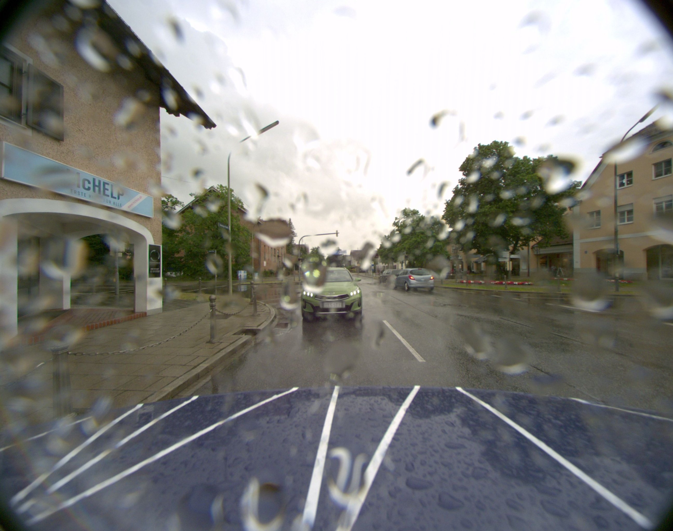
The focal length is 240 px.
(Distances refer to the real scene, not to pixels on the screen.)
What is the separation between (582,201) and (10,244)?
119ft

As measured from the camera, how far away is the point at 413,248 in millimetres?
47167

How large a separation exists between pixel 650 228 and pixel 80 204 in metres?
33.1

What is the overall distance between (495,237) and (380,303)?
53.3 ft

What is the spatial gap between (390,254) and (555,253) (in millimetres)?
31300

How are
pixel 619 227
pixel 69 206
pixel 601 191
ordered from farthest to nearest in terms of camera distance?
pixel 601 191, pixel 619 227, pixel 69 206

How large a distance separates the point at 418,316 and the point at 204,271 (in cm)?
3007

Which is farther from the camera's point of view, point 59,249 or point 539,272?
point 539,272

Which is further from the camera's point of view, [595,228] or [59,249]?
[595,228]

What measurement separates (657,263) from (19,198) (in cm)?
3572

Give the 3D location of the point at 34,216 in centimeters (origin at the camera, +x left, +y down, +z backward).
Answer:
(557, -95, -434)

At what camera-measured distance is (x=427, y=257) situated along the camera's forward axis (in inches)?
1519

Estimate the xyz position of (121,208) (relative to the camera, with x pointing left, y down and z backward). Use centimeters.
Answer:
(544, -150, -595)

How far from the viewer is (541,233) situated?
19.7 meters

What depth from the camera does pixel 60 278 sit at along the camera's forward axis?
23.2 feet

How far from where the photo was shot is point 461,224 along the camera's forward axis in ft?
76.8

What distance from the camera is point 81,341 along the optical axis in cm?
499

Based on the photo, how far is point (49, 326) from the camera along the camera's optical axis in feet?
18.0

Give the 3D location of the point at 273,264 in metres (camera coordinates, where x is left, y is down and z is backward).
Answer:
(13.82, -0.82, -50.99)

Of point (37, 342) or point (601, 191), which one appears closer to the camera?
point (37, 342)

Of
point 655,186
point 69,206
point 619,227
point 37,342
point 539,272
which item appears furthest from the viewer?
point 539,272

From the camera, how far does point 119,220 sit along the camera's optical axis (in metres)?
5.98

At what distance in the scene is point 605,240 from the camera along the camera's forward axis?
2163 cm
